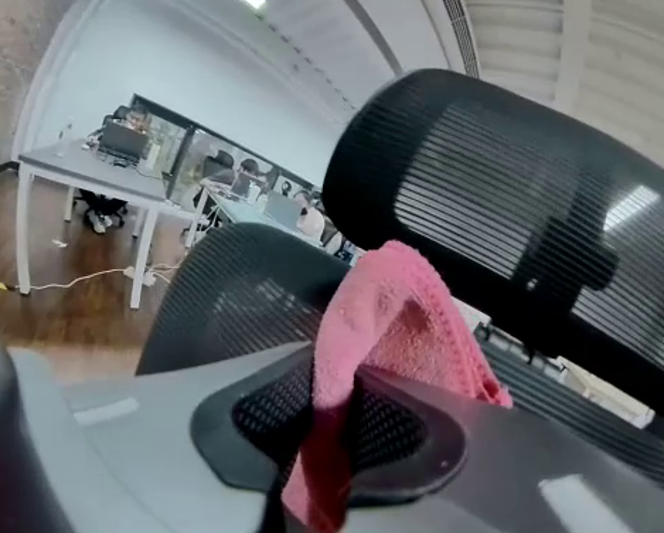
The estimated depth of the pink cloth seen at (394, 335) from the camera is 3.7 in.
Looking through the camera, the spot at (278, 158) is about 123.9 in away.
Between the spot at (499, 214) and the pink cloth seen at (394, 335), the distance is 3.2 in.
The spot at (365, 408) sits 3.4 in from the camera.
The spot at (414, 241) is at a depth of 4.5 in.
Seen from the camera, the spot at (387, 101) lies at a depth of 3.9 in.
